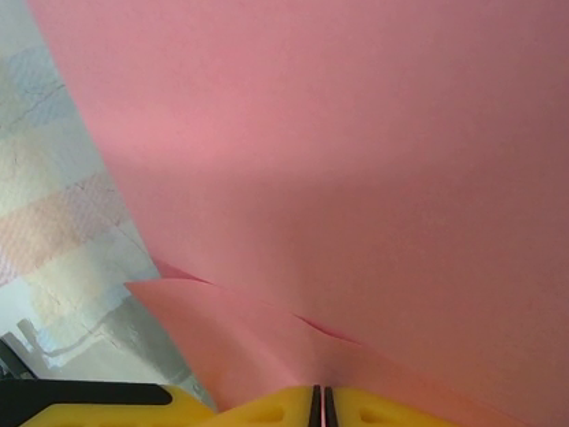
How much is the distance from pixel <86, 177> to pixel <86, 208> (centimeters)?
My estimate is 1.5 cm.
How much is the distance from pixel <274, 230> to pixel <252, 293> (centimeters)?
My estimate is 1.9 cm.
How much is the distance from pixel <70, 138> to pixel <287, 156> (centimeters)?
My estimate is 7.8 cm.
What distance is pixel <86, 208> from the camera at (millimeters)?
The depth is 146 mm.
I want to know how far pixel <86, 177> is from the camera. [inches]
Its depth is about 5.3 in.
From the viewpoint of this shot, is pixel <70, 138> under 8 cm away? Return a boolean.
False
